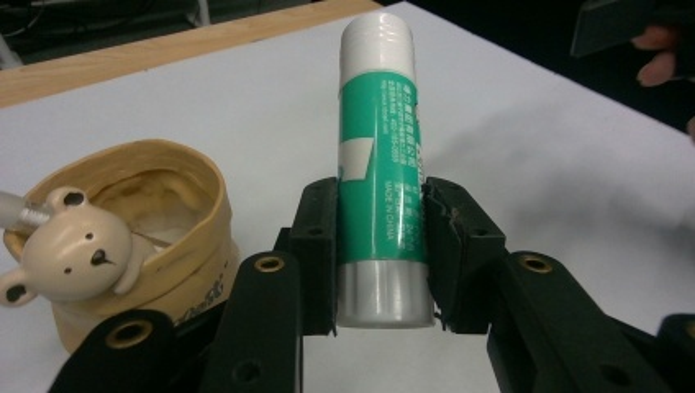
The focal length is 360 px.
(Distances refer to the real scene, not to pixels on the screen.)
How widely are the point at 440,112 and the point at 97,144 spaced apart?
11.72 inches

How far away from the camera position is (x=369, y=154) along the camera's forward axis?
8.4cm

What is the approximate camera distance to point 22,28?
4.700 feet

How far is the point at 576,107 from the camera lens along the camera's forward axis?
15.69 inches

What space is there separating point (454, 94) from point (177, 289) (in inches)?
13.29

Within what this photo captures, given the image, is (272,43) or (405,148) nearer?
(405,148)

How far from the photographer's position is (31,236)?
10.0 centimetres

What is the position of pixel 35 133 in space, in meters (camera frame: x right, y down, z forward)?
(-0.231, -0.047, 0.261)

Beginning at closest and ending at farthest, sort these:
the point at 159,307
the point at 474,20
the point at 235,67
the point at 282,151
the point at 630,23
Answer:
the point at 159,307 → the point at 630,23 → the point at 282,151 → the point at 235,67 → the point at 474,20

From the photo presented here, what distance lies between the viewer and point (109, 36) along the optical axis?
153.4cm

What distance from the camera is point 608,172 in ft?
1.067

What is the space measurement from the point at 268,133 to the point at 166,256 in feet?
0.614

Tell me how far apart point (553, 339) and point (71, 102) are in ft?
1.193

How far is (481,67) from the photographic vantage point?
434 millimetres

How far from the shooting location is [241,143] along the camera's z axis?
0.286 meters

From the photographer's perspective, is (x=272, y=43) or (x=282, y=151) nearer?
(x=282, y=151)

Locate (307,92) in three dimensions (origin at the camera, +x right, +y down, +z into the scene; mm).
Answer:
(-39, -102, 347)

